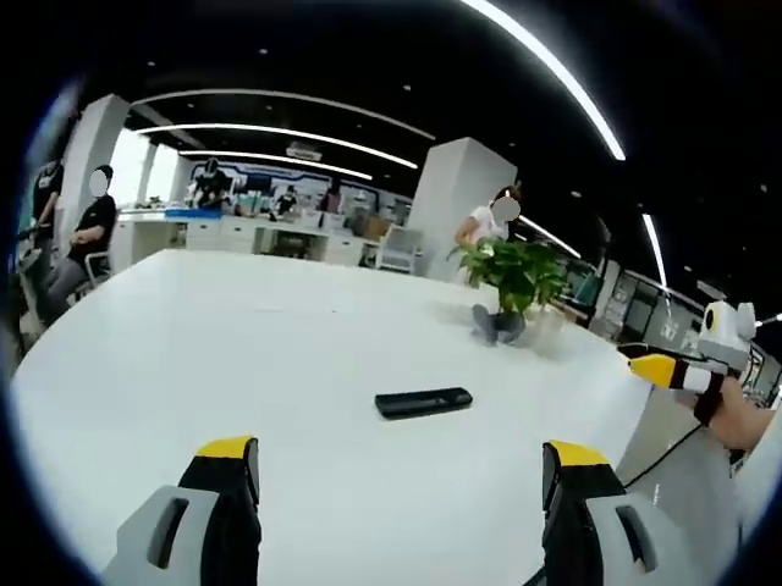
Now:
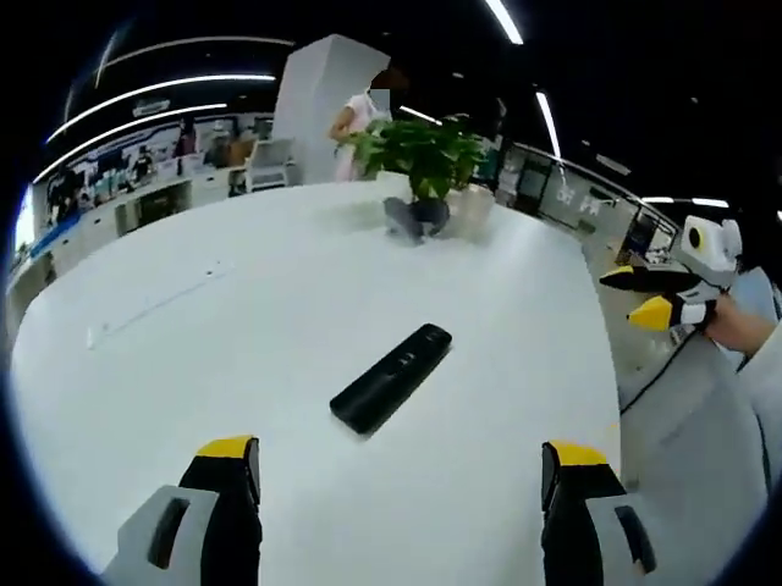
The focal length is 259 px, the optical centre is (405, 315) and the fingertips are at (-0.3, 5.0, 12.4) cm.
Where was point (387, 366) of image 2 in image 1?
[419, 395]
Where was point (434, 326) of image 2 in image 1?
[464, 391]
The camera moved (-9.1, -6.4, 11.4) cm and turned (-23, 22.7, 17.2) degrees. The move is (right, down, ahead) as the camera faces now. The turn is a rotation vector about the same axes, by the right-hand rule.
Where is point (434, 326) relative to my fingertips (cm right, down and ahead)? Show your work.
Match in image 1: (464, 391)
Lens distortion: too large to triangulate
Depth by eye ≈ 29.0 cm
Right of the camera = (x - centre x) * depth / focal length = (434 - 405) * 29.0 / 259 = 3.2 cm
Down from the camera = (y - centre y) * depth / focal length = (326 - 315) * 29.0 / 259 = 1.2 cm
From the fingertips = (right, down, depth) - fingertips = (3.2, 1.2, 29.0) - (-0.3, 5.0, 12.4) = (3.5, -3.8, 16.6) cm
If I closed now, would that point be between the fingertips? no
